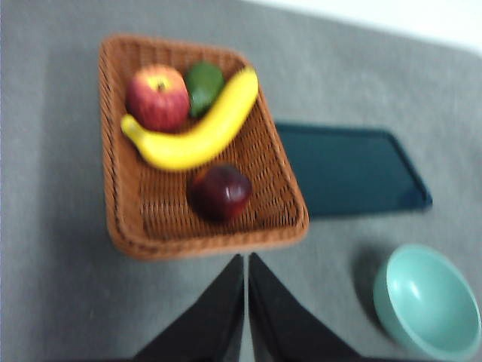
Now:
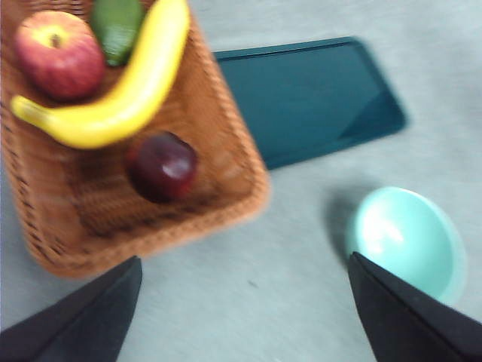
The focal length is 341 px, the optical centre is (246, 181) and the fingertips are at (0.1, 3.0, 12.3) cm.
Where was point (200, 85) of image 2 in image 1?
[259, 140]
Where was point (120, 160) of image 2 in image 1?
[183, 186]
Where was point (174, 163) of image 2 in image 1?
[234, 187]
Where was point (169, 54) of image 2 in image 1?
[240, 112]
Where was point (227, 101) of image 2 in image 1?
[280, 154]
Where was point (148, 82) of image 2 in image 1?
[221, 128]
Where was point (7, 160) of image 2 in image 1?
[107, 160]
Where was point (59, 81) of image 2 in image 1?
[156, 116]
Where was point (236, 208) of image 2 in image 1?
[280, 233]
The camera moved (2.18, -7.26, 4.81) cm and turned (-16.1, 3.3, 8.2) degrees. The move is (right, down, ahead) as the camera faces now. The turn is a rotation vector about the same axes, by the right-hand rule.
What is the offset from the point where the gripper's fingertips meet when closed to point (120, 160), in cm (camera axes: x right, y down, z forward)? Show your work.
Match in image 1: (183, 186)
Lens distortion: small
Without the rotation = (183, 186) rotated by (16.1, -3.3, -8.2) degrees = (154, 99)
Shift in y = 99 - 160 = -61 px
Pixels from centre = 99 - 181 = -82 px
Depth = (focal length · move down - pixels from centre · move ahead) / shift = (341 · (-7.26) - (-82) · 4.81) / (-61) = (-2475.66 - (-394.42)) / (-61) = -2081.24 / (-61) = 34.1 cm
Right of the camera = (x - centre x) · depth / focal length = (120 - 246) · 34.1 / 341 = -12.6 cm
Down from the camera = (y - centre y) · depth / focal length = (160 - 181) · 34.1 / 341 = -2.1 cm
From the fingertips = (right, down, depth) - fingertips = (-12.6, -2.1, 34.1) - (0.1, 3.0, 12.3) = (-12.7, -5.1, 21.8) cm
Between the fingers? no
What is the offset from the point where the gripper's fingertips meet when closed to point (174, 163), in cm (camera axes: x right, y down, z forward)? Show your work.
Match in image 1: (234, 187)
Lens distortion: small
Without the rotation = (234, 187) rotated by (16.1, -3.3, -8.2) degrees = (207, 92)
Shift in y = 92 - 163 = -71 px
Pixels from centre = 92 - 181 = -89 px
Depth = (focal length · move down - pixels from centre · move ahead) / shift = (341 · (-7.26) - (-89) · 4.81) / (-71) = (-2475.66 - (-428.09)) / (-71) = -2047.57 / (-71) = 28.8 cm
Right of the camera = (x - centre x) · depth / focal length = (174 - 246) · 28.8 / 341 = -6.1 cm
Down from the camera = (y - centre y) · depth / focal length = (163 - 181) · 28.8 / 341 = -1.5 cm
From the fingertips = (right, down, depth) - fingertips = (-6.1, -1.5, 28.8) - (0.1, 3.0, 12.3) = (-6.2, -4.5, 16.5) cm
Between the fingers? no
